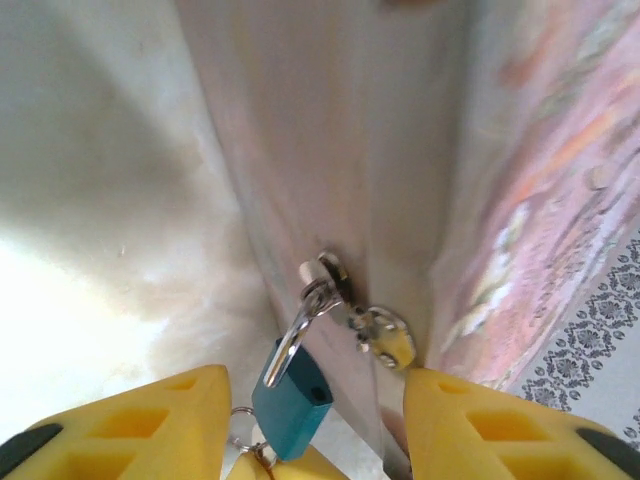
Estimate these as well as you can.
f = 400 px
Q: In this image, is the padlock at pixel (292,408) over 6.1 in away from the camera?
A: No.
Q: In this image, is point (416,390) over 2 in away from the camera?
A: Yes.
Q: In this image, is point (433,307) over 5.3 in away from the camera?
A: No.
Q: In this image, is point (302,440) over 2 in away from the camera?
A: Yes.
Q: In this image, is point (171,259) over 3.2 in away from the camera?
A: Yes.
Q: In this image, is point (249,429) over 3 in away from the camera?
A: Yes.
